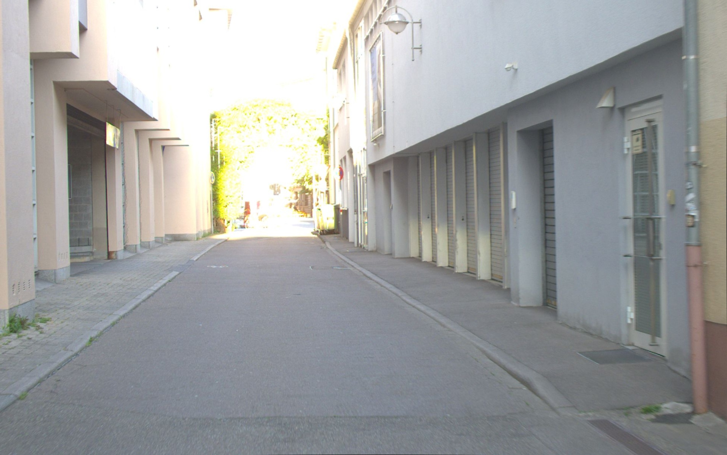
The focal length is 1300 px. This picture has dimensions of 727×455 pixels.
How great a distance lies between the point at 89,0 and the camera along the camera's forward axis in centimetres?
1979

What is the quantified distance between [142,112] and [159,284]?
902 centimetres

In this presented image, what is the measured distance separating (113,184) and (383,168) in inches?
370

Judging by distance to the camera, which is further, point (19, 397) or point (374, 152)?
point (374, 152)

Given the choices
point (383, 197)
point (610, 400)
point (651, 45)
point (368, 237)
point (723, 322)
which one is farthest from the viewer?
point (368, 237)

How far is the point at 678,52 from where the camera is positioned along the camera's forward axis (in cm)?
1051

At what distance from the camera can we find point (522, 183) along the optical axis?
20.4 meters

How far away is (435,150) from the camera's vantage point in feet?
98.8

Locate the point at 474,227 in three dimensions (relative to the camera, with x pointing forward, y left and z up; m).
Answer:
(25.74, -2.25, -0.10)

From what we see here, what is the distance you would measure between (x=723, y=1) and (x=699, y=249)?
5.62ft

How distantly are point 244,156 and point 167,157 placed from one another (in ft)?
66.9

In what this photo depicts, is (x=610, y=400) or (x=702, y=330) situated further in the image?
(x=610, y=400)

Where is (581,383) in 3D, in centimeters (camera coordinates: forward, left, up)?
(1040, -177, -128)

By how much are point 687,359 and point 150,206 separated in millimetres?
29481

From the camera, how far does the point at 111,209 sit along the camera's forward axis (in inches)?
1303

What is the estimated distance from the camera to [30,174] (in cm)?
1484

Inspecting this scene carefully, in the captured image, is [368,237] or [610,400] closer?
[610,400]

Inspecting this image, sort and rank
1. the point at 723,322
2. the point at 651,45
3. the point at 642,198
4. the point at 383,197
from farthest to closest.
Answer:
the point at 383,197
the point at 642,198
the point at 651,45
the point at 723,322

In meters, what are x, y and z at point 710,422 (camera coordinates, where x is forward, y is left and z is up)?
(9.04, -2.43, -1.38)

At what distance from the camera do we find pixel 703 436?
867 centimetres

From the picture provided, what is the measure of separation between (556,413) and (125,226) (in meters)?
24.7

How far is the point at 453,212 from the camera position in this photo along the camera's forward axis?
28.3m

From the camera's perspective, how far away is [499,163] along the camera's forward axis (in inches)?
906
